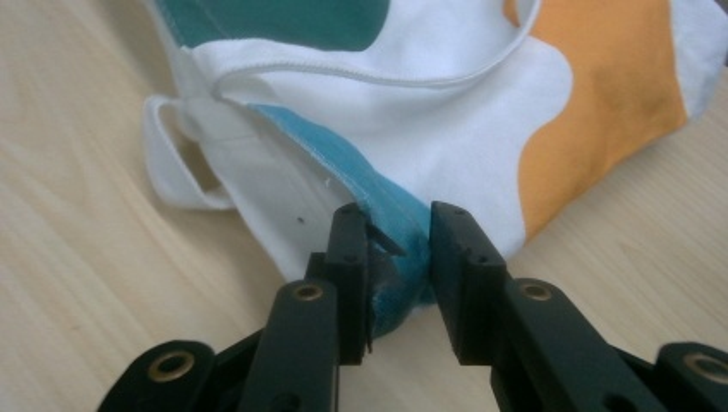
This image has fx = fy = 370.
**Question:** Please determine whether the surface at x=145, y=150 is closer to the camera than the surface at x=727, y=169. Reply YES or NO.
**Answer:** YES.

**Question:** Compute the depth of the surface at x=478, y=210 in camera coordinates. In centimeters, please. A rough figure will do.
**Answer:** About 16 cm from the camera.

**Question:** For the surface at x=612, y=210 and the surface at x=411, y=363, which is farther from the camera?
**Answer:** The surface at x=612, y=210 lies farther out.

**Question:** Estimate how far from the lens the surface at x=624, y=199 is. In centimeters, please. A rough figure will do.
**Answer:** The surface at x=624, y=199 sits about 24 cm away.

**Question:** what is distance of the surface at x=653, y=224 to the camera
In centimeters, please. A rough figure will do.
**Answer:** 23 cm from the camera.

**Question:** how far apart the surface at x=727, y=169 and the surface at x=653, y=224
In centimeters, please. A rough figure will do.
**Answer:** Estimated: 13 cm.

